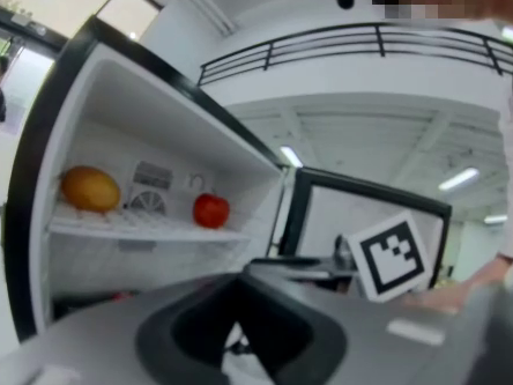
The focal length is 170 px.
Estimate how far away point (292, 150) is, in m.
3.02
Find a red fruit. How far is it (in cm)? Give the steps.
Pixel: (210, 208)
Edges: (194, 207), (228, 216)
Size in pixels = √((228 - 194)² + (216 - 207)²) = 35 px
Real size ≈ 7.3 cm
Distance from the camera = focal length · real size / size in pixels = 170 · 7.3 / 35 = 35.5 cm
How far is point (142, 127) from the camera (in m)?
0.26
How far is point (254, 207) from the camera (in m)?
0.40
